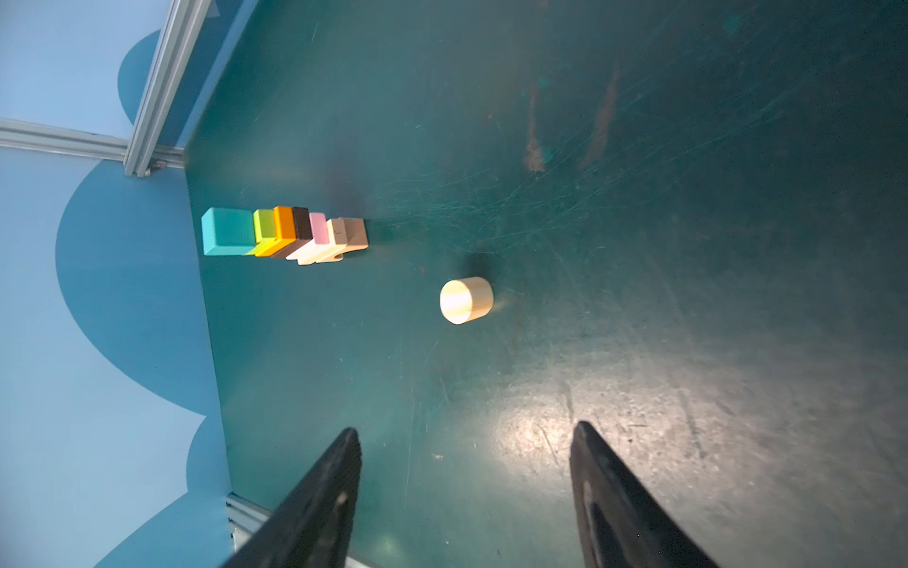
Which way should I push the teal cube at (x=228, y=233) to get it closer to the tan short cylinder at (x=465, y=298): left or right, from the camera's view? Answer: Right
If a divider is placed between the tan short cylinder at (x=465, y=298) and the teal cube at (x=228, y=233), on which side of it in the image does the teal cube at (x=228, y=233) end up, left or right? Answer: Left
